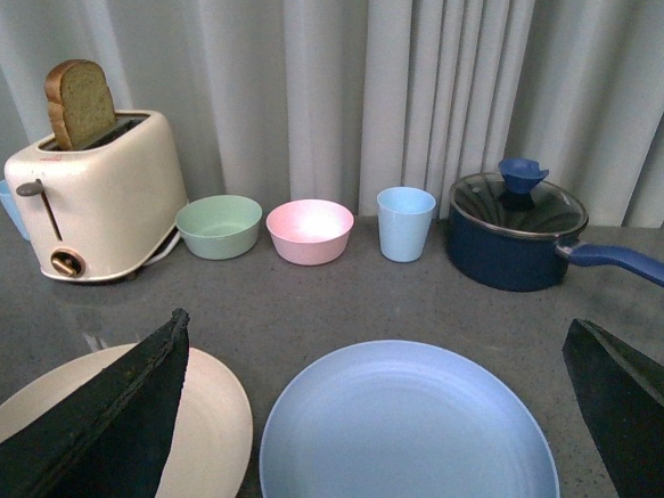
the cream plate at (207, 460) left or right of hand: left
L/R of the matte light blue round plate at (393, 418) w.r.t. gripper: right
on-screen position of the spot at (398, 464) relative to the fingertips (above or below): below
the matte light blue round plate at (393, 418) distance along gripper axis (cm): 17.8
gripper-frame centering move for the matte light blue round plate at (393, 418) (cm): right by 4.0 / down by 26.3
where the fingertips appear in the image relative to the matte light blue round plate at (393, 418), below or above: above
